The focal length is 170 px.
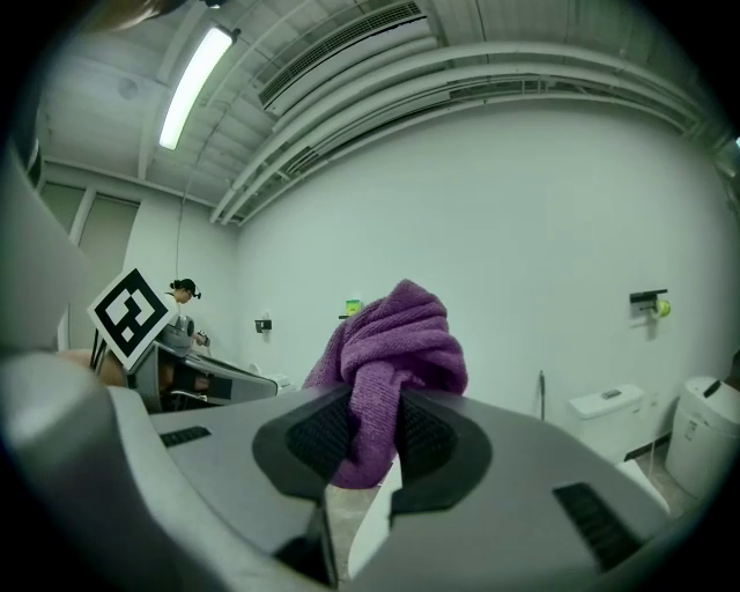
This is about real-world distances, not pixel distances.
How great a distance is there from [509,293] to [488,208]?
1.592 ft

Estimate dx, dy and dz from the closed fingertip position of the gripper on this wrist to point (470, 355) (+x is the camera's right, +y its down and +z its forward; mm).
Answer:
(530, 259, 736)

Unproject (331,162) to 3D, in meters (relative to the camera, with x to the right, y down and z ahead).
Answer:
(-0.398, -1.319, 1.452)

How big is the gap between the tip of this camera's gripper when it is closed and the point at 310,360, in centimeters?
145.3

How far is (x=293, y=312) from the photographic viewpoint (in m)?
1.525

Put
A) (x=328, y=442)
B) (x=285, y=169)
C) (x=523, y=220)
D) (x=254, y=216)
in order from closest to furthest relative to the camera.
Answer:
(x=328, y=442) < (x=523, y=220) < (x=285, y=169) < (x=254, y=216)

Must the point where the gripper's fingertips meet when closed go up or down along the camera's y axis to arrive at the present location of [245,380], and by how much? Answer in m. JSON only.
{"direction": "down", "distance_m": 0.034}

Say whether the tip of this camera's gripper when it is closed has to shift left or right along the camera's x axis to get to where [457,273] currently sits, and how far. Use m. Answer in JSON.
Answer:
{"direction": "right", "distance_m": 0.473}

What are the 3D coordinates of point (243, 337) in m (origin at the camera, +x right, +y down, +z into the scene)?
(-1.756, 0.547, 2.060)

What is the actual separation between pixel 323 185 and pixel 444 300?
1472 millimetres

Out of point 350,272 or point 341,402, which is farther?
point 350,272

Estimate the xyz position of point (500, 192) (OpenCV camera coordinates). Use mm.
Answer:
(738, -603, 791)

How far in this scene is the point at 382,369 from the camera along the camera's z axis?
0.099m

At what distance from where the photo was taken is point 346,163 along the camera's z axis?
1.353 meters

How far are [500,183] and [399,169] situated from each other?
0.683 meters

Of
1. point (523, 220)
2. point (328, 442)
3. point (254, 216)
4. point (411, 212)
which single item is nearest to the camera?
point (328, 442)

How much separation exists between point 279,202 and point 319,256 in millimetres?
1145

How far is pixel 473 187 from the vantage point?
864 millimetres

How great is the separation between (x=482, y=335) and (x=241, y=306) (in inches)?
108.58

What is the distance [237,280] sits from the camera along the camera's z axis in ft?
7.427

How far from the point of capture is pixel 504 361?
0.755 meters

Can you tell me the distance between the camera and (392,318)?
114mm

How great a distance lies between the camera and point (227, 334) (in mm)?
2097

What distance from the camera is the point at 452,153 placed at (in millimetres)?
922

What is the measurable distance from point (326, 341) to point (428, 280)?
865 mm

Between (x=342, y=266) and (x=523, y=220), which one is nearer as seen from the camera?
(x=523, y=220)
